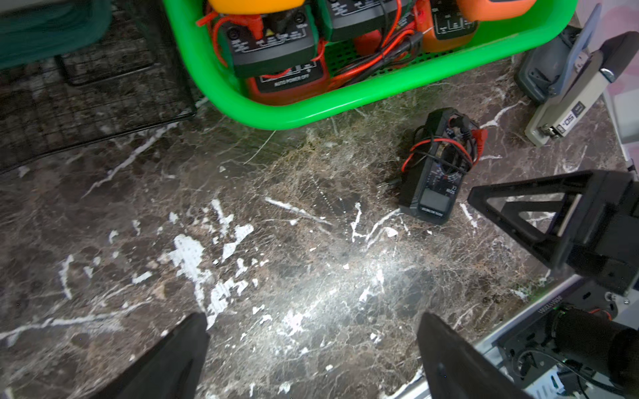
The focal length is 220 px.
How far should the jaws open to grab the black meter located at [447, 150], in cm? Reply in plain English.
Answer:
My estimate is 6.7 centimetres.
